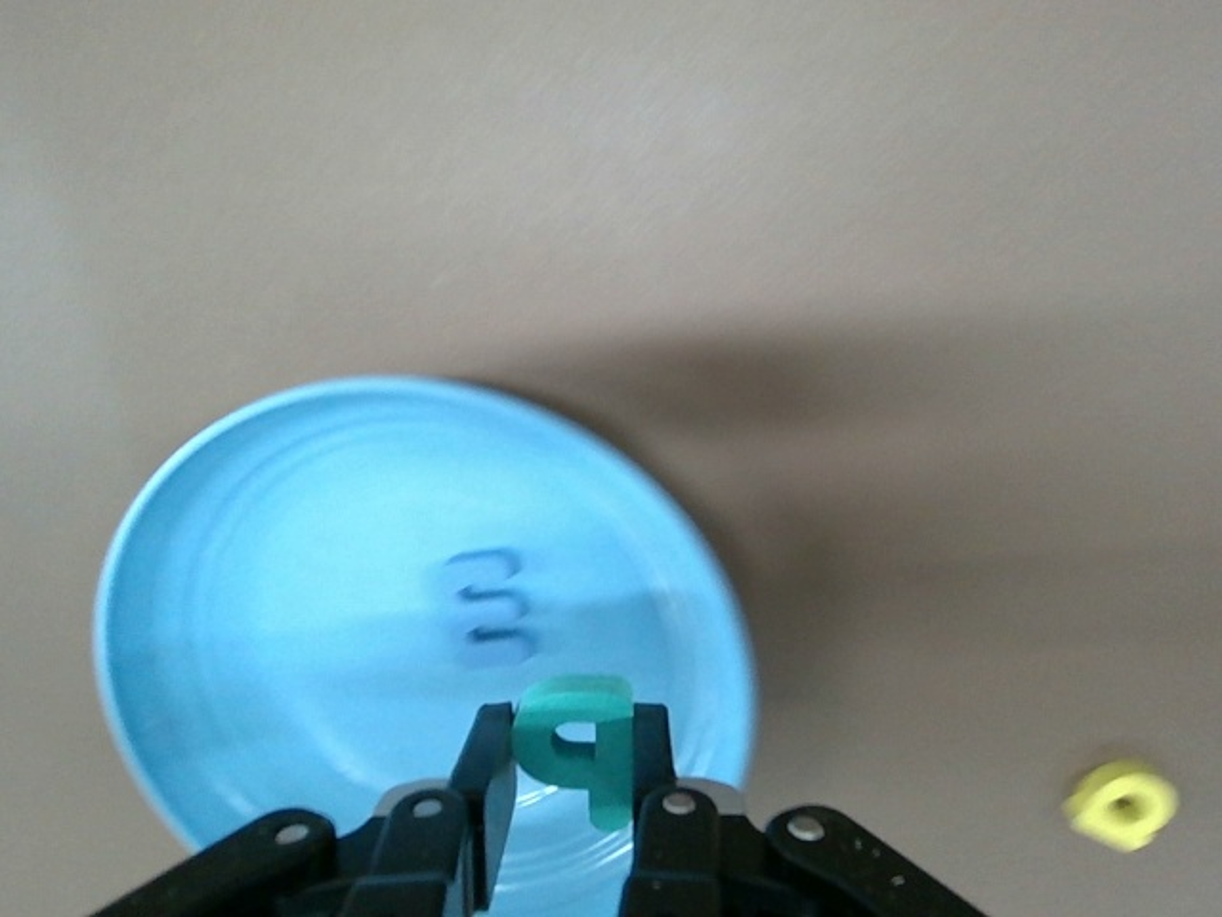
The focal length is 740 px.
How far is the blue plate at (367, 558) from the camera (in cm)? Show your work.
True span ≈ 18.3 cm
Opposite edges: (97, 634), (715, 561)
Span in the image = √((715 - 97)² + (634 - 561)²) = 622 px
Depth = focal length × true span / span in the image = 740 × 18.3 / 622 = 21.8 cm
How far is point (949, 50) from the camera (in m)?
0.18
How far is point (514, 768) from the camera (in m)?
0.15
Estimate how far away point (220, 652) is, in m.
0.23
